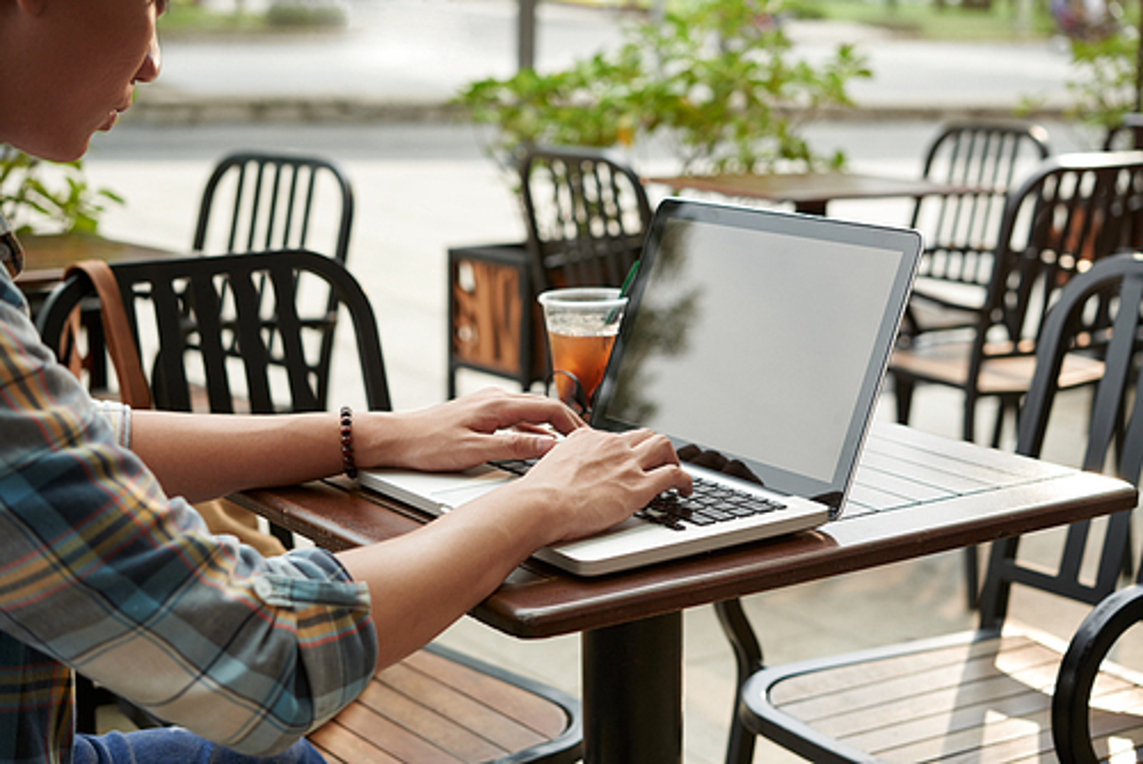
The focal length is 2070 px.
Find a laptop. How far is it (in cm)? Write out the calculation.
Pixel: (732, 378)
Opposite edges: (536, 556), (915, 232)
Apparent size = sqrt((915 - 536)^2 + (556 - 232)^2) = 499 px
True size: about 41.7 cm
Depth = focal length * true size / apparent size = 2070 * 41.7 / 499 = 173.0 cm
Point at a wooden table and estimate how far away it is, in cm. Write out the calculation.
Pixel: (810, 188)
Opposite edges: (645, 181), (970, 191)
Apparent size = sqrt((970 - 645)^2 + (191 - 181)^2) = 325 px
True size: about 59.7 cm
Depth = focal length * true size / apparent size = 2070 * 59.7 / 325 = 380.2 cm
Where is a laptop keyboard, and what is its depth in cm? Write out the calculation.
Pixel: (689, 506)
Opposite edges: (492, 463), (782, 508)
Apparent size = sqrt((782 - 492)^2 + (508 - 463)^2) = 293 px
True size: about 23.2 cm
Depth = focal length * true size / apparent size = 2070 * 23.2 / 293 = 163.9 cm
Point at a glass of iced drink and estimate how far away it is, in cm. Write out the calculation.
Pixel: (581, 339)
Opposite edges: (574, 408), (586, 289)
Apparent size = sqrt((586 - 574)^2 + (408 - 289)^2) = 120 px
True size: about 11.0 cm
Depth = focal length * true size / apparent size = 2070 * 11.0 / 120 = 189.8 cm
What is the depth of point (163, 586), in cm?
133.2
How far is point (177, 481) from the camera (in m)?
1.700
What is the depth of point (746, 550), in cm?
159.7
